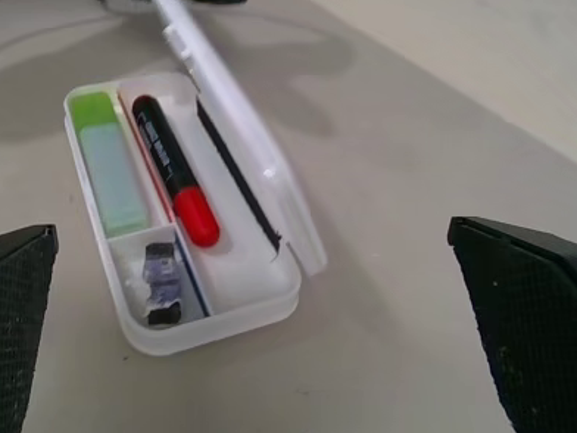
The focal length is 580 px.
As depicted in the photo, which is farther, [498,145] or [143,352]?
[498,145]

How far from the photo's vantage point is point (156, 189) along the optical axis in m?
0.313

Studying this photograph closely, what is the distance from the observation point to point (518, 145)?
1.235ft

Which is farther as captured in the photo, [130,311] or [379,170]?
[379,170]

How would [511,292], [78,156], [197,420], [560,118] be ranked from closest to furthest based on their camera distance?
[511,292] → [197,420] → [78,156] → [560,118]

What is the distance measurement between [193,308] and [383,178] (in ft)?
0.453

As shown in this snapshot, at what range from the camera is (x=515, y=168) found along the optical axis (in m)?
0.360

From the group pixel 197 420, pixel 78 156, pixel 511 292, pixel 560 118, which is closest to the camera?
pixel 511 292

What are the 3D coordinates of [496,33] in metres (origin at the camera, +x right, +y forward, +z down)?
(0.165, 0.483, -0.147)

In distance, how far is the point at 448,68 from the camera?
0.435 meters

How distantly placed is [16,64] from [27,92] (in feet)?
0.114

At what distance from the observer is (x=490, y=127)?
1.273ft

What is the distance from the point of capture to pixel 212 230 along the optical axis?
0.289 m

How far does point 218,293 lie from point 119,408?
0.225ft

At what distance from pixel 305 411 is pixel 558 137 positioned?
25.6cm

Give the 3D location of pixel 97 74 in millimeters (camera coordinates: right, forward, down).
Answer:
(-131, 383, -98)

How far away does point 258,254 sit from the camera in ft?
0.955

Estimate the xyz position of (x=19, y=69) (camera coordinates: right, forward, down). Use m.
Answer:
(-0.185, 0.376, -0.101)

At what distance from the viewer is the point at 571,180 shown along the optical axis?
358 millimetres

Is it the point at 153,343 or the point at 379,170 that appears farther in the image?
the point at 379,170

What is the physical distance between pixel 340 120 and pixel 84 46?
193mm

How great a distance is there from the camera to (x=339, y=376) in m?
0.250
